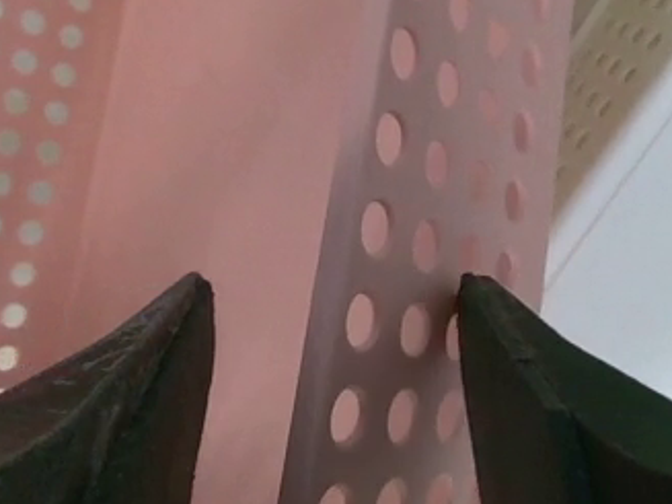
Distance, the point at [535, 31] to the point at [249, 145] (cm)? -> 10.2cm
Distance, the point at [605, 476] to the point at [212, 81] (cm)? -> 20.8cm
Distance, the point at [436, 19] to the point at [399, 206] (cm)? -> 3.4cm
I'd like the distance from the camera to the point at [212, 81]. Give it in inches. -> 9.9in
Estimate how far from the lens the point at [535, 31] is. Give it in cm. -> 16.5cm
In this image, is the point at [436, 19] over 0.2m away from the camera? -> nope
